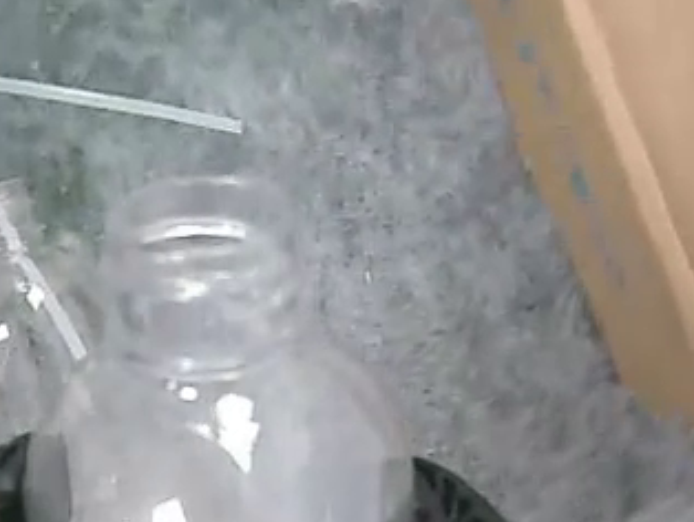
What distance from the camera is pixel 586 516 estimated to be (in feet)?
0.903

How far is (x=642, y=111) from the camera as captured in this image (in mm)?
267

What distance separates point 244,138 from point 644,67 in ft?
0.343

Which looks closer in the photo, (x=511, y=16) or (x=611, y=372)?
(x=511, y=16)

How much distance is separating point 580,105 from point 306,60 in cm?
6.9

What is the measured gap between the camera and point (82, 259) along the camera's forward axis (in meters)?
0.240

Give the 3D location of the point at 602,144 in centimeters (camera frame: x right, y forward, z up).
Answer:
(5.3, 21.5, 2.4)

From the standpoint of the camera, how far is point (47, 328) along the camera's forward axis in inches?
9.45

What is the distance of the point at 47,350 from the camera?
240 millimetres

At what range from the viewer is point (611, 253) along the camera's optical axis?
23.6 cm

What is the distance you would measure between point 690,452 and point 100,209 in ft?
0.566

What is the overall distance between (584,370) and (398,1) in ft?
0.353

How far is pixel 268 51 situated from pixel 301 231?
0.044m

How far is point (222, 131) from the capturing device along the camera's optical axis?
0.245m

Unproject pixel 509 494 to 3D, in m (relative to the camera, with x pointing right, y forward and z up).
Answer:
(0.044, 0.269, -0.063)

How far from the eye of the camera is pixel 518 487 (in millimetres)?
270

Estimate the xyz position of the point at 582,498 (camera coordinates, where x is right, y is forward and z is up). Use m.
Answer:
(0.064, 0.274, -0.065)

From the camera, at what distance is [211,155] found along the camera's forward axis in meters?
0.245

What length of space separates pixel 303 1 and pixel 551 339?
108 millimetres
